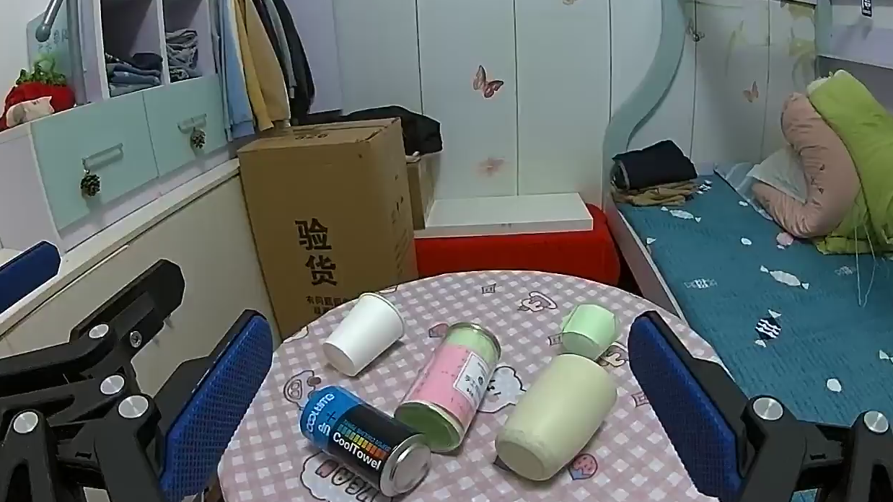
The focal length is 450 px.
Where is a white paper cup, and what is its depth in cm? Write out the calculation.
Pixel: (373, 325)
Endpoints: (344, 318), (380, 354)
Span in pixels = √((380 − 344)² + (354 − 318)²) = 51 px
Real span ≈ 5.9 cm
Distance from the camera = focal length × real span ÷ span in pixels = 450 × 5.9 ÷ 51 = 52.1 cm
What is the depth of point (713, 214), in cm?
142.7
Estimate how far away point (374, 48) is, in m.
1.762
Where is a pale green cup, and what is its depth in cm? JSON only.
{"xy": [589, 328], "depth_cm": 45.9}
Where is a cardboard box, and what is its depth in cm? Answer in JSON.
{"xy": [329, 198], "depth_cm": 121.0}
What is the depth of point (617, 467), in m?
0.323
